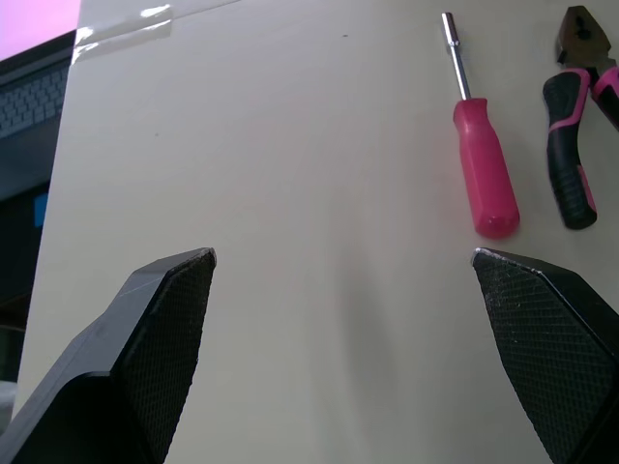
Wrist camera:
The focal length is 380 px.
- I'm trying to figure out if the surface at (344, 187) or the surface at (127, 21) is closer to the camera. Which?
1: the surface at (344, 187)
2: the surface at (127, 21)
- 1: the surface at (344, 187)
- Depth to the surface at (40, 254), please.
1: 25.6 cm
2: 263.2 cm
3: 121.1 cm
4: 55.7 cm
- 1: 25.6 cm
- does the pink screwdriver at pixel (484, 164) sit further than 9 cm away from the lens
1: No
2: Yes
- 2: Yes
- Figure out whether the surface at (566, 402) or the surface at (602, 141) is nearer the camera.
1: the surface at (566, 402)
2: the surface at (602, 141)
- 1: the surface at (566, 402)
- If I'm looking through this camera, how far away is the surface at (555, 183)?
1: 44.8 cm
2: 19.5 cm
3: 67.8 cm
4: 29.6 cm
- 2: 19.5 cm
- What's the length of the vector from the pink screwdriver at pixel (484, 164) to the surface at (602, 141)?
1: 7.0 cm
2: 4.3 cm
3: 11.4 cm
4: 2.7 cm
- 1: 7.0 cm
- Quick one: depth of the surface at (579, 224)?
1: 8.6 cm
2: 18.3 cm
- 2: 18.3 cm
